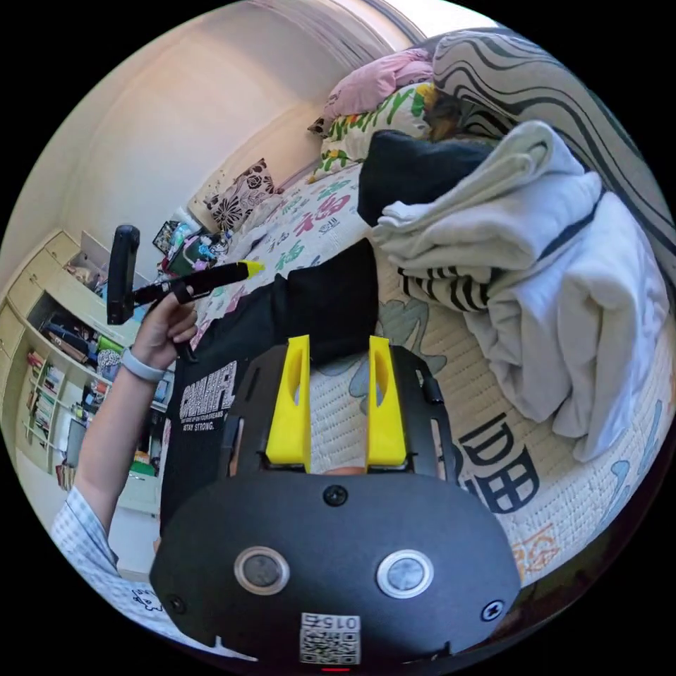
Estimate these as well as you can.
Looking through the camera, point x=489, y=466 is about 12 cm away.
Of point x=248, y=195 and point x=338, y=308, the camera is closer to point x=338, y=308.
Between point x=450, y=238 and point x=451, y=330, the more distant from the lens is point x=451, y=330.
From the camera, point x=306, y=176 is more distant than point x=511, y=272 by 124 cm.
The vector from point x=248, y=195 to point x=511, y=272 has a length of 189 cm.
